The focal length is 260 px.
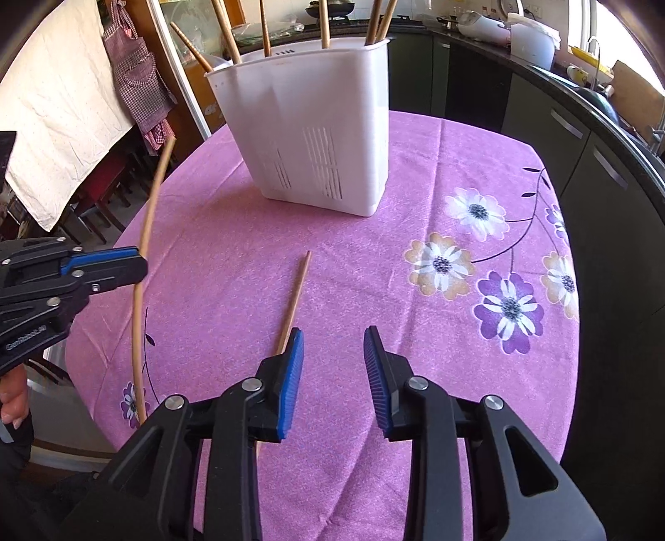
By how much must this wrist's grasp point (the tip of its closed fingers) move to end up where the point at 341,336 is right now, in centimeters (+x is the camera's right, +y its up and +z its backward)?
(0.7, -0.9, -5.6)

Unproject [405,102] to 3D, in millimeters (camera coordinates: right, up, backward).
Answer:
(512, 1176, -1407)

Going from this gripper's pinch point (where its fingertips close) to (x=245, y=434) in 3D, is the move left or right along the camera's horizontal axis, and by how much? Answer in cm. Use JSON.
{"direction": "left", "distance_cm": 2.4}

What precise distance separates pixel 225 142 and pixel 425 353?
44.4cm

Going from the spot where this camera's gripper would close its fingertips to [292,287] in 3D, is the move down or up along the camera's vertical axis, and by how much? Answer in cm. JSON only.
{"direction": "up", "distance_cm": 2.6}

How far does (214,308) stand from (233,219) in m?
0.11

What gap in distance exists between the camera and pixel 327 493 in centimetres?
12.5

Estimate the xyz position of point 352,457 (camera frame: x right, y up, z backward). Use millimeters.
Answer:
(14, -122, -138)

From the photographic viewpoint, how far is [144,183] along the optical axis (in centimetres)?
151.3

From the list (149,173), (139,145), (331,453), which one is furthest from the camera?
(149,173)

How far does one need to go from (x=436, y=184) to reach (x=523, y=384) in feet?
0.71

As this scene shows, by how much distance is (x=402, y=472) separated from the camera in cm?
12.8

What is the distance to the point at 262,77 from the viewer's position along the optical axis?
5.39 inches

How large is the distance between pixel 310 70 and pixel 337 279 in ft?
0.52

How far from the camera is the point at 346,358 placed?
0.18 meters

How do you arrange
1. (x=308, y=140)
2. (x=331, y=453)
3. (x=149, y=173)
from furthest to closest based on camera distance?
1. (x=149, y=173)
2. (x=308, y=140)
3. (x=331, y=453)

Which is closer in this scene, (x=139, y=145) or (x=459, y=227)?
(x=459, y=227)

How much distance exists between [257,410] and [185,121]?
4.700 feet

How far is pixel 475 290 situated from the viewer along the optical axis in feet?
0.61

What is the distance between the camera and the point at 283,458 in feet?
0.47

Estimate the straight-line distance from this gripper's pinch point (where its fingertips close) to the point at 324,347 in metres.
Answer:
0.06

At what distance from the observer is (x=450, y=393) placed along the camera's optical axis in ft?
0.49

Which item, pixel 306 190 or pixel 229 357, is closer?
pixel 229 357

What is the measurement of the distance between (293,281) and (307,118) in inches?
5.18

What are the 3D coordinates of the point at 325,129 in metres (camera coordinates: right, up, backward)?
(-0.004, 0.106, -0.165)

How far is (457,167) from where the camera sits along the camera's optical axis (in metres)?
0.27

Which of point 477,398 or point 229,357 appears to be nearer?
point 477,398
